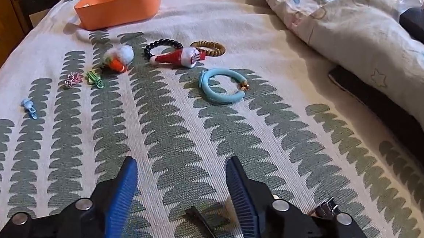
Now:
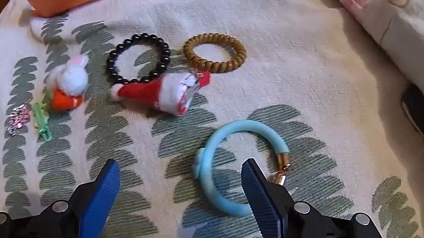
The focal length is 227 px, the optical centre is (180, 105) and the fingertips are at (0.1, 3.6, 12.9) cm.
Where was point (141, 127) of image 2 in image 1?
[168, 72]
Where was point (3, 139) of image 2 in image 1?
[56, 92]
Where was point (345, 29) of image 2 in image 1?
[287, 40]
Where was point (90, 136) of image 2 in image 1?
[134, 82]
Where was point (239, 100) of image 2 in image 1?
[221, 65]
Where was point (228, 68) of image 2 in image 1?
[215, 54]
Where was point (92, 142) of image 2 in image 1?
[135, 84]
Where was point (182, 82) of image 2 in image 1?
[193, 50]
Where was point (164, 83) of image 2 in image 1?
[183, 50]
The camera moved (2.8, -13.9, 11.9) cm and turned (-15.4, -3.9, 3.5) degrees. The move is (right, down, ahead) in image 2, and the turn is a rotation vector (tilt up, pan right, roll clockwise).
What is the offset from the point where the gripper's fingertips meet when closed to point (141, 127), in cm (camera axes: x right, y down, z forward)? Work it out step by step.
In image 1: (168, 72)
Lens distortion: small
Without the rotation = (168, 72) rotated by (15.4, 3.9, -3.5) degrees = (179, 6)
Disparity in y = 6 - 127 = -121 px
Pixels from centre = 6 - 105 = -99 px
Depth = (focal length * move down - pixels from centre * move ahead) / disparity = (227 * (-13.9) - (-99) * 11.9) / (-121) = (-3155.3 - (-1178.1)) / (-121) = -1977.2 / (-121) = 16.3 cm
Right of the camera = (x - centre x) * depth / focal length = (141 - 180) * 16.3 / 227 = -2.8 cm
Down from the camera = (y - centre y) * depth / focal length = (127 - 105) * 16.3 / 227 = 1.6 cm
Offset = (right, down, depth) - fingertips = (-2.8, 1.6, 16.3) - (0.1, 3.6, 12.9) = (-2.9, -2.0, 3.4) cm
Would the fingertips close on that exact spot? no
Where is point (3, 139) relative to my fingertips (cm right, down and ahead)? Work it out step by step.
In image 1: (56, 92)
Lens distortion: too large to triangulate
Depth by eye ≈ 20.8 cm
Right of the camera ≈ -21.2 cm
Down from the camera ≈ 4.0 cm
Offset = (right, down, depth) - fingertips = (-21.2, 4.0, 20.8) - (0.1, 3.6, 12.9) = (-21.3, 0.4, 7.9) cm
Would the fingertips close on that exact spot? no
